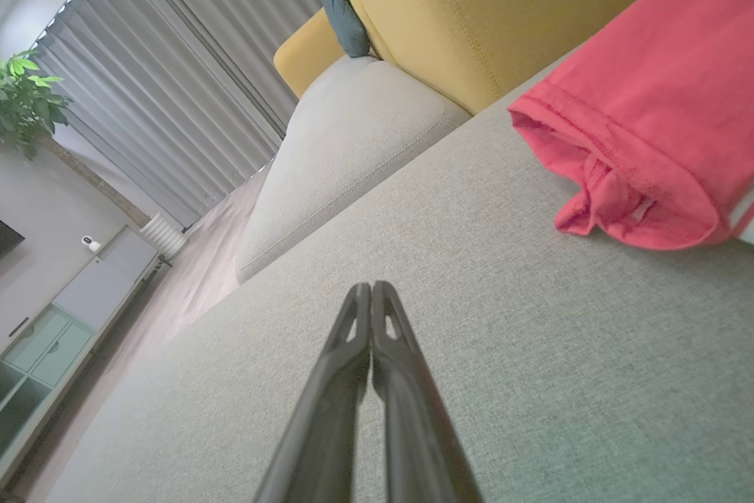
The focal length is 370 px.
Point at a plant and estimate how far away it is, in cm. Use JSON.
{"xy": [10, 101], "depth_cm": 257.9}
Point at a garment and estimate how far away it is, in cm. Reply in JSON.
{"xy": [694, 108], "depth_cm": 14.8}
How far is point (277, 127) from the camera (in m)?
3.651
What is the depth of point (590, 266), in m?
0.191
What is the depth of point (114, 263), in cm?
266.5
